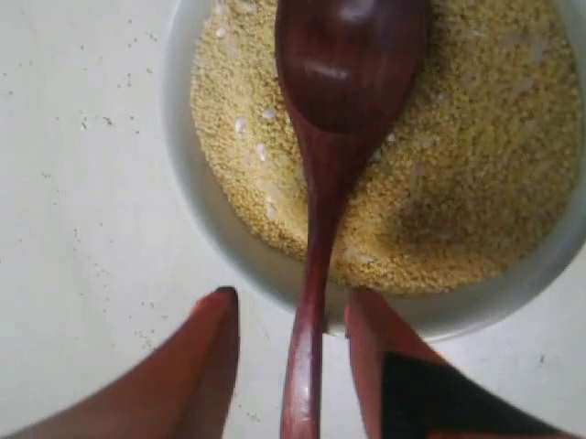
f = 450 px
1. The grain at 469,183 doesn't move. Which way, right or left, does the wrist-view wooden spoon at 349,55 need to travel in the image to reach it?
right
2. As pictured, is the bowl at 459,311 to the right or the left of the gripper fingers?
right
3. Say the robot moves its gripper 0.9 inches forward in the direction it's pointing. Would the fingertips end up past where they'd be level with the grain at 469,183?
Yes.
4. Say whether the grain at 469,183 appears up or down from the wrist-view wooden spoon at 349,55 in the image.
down
